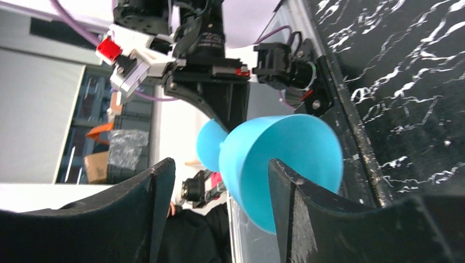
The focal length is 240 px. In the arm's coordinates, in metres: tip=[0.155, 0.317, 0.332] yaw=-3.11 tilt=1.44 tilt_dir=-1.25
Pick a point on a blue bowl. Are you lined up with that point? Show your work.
Blue bowl: at (294, 138)
Where the gripper would land if it went straight down: (240, 164)
Offset right in the image ~ -0.009 m (measured in the arm's xy plane; from this camera angle, the point appears right of the landing spot)
Offset up in the image ~ 0.030 m
Image right, in the arm's axes = (cos(yaw), sin(yaw)) = (cos(-3.11), sin(-3.11)) = (-1.000, -0.032)
Image up, in the arm's axes = (-sin(yaw), cos(yaw)) = (0.032, -1.000)
Move = offset right * image right + offset up * image up = -0.009 * (-1.000, -0.032) + 0.030 * (0.032, -1.000) = (0.010, -0.030) m
Target = tip + move = (0.155, 0.317) + (0.010, -0.030) = (0.165, 0.287) m
Distance to move = sqrt(0.010**2 + (-0.030)**2) = 0.032 m
Lined up (within 0.02 m)? 0.032 >= 0.02, so no
